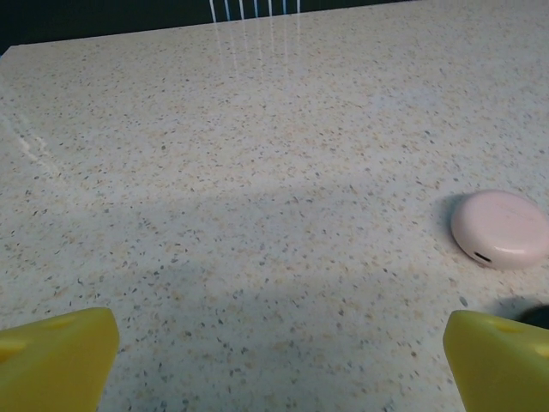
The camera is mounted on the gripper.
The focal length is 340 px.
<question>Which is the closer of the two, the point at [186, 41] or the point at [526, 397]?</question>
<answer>point at [526, 397]</answer>
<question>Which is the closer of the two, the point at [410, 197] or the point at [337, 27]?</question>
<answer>point at [410, 197]</answer>
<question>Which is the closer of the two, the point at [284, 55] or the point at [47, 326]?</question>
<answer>point at [47, 326]</answer>
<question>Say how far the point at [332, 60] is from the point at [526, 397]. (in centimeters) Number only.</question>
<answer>33.9</answer>
